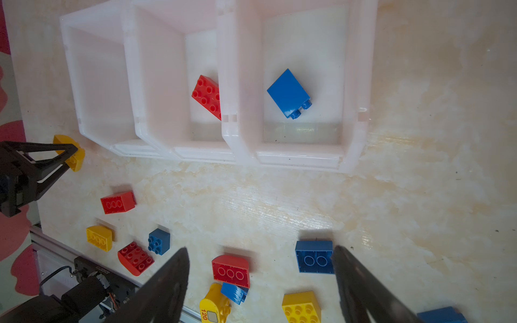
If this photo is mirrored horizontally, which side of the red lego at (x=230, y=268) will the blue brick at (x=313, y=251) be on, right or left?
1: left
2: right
1
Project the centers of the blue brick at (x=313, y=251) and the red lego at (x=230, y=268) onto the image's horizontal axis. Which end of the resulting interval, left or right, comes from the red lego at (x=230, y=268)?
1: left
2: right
1
